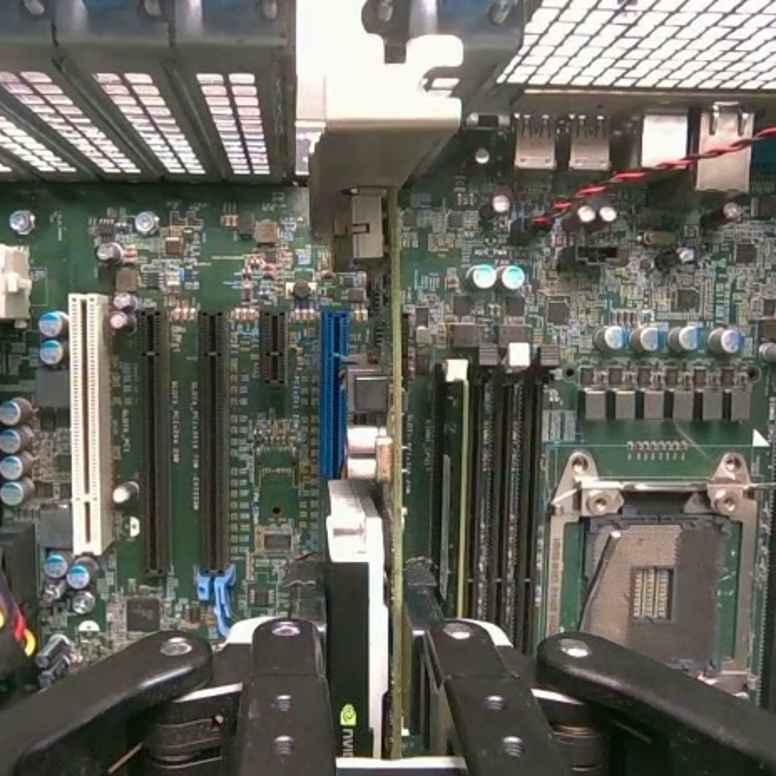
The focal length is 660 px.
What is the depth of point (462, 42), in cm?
11.6
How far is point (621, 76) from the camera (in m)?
0.180
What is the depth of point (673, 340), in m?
0.227
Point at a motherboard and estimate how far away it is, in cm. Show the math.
Position in the image: (591, 358)
Opposite edges: (3, 398), (773, 433)
Size in the image = sqrt((773 - 3)^2 + (433 - 398)^2) = 771 px
Physical size: about 27.3 cm
Distance = focal length * physical size / size in the image = 660 * 27.3 / 771 = 23.4 cm
